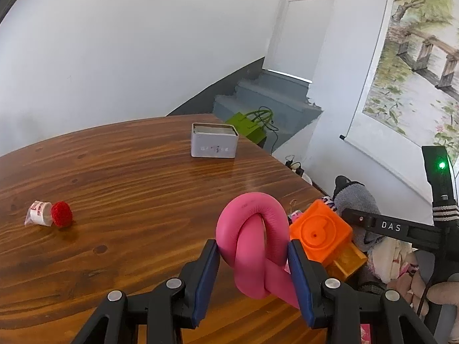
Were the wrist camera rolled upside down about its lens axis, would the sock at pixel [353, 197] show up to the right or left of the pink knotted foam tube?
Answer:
Left.
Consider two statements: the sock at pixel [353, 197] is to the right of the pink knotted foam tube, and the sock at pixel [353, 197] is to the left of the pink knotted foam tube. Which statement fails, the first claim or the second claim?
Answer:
The second claim.
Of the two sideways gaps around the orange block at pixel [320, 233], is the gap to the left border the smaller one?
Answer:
No.
